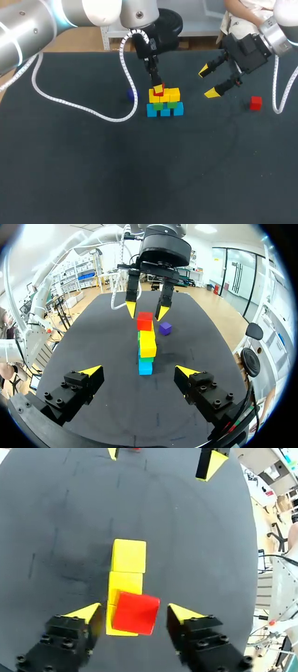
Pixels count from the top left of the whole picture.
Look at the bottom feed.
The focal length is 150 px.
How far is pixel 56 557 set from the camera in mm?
194

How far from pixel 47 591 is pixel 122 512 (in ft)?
0.578

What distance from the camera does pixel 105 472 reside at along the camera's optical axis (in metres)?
0.232

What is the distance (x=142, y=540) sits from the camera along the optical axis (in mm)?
239

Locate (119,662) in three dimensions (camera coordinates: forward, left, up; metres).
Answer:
(0.204, 0.044, -0.172)

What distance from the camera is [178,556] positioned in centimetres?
25.5

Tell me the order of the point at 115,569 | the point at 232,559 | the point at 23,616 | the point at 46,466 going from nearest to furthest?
the point at 115,569
the point at 23,616
the point at 46,466
the point at 232,559

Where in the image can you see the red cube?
(136, 613)

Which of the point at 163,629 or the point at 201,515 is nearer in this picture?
the point at 163,629

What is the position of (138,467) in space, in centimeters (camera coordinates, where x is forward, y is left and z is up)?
(25.3, 1.8, 18.1)

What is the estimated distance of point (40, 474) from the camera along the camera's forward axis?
191 millimetres

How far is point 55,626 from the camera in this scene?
65 millimetres

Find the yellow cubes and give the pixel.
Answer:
(128, 556)

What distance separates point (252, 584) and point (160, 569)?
26.7 centimetres

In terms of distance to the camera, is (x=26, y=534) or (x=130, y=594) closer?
(x=130, y=594)

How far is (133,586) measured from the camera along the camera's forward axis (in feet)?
0.454

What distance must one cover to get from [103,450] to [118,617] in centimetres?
30.5

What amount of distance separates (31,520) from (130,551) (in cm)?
18.7

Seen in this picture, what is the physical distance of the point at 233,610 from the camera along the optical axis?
0.286 metres
